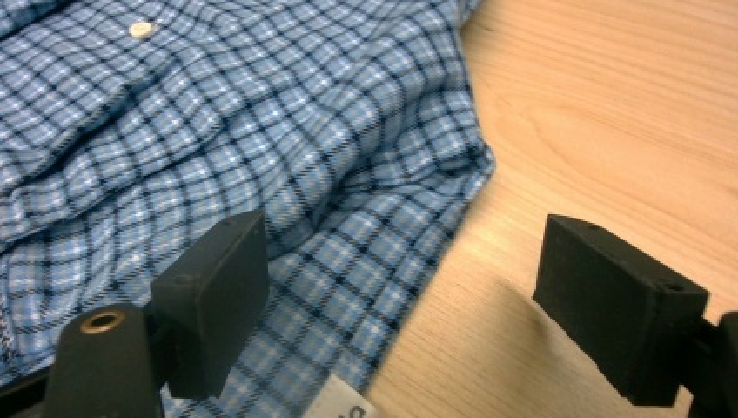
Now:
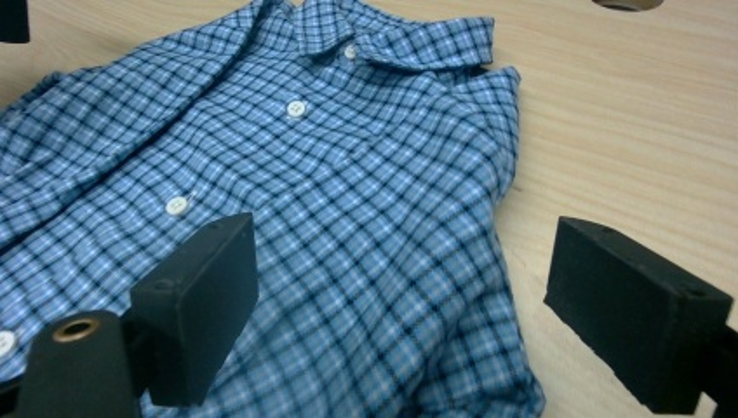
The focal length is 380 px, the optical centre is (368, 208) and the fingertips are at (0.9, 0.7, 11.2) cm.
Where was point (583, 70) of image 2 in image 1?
out of view
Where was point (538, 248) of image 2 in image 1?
[502, 74]
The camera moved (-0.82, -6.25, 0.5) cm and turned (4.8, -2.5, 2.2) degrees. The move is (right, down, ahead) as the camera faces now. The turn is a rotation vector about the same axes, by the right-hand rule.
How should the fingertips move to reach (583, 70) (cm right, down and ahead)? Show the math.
In image 1: out of view, so can't triangulate
Estimated depth ≈ 22.8 cm
Right of the camera ≈ 13.1 cm
Down from the camera ≈ -8.4 cm
Offset = (right, down, depth) - fingertips = (13.1, -8.4, 22.8) - (0.9, 0.7, 11.2) = (12.2, -9.1, 11.6) cm
If I closed now, would that point be between the fingertips? no
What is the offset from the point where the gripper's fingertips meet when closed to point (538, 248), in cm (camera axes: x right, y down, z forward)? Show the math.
In image 1: (502, 74)
Lens distortion: small
Without the rotation = (502, 74) rotated by (-4.8, 2.5, -2.2) degrees = (513, 102)
Disparity in y = 102 - 248 = -146 px
Pixels from centre = 102 - 208 = -106 px
Depth = (focal length · move down - pixels from centre · move ahead) / disparity = (380 · (-6.25) - (-106) · 0.5) / (-146) = (-2375 - (-53)) / (-146) = -2322 / (-146) = 15.9 cm
Right of the camera = (x - centre x) · depth / focal length = (538 - 368) · 15.9 / 380 = 7.1 cm
Down from the camera = (y - centre y) · depth / focal length = (248 - 208) · 15.9 / 380 = 1.7 cm
Offset = (right, down, depth) - fingertips = (7.1, 1.7, 15.9) - (0.9, 0.7, 11.2) = (6.2, 1.0, 4.7) cm
If I closed now, would that point be between the fingertips? no
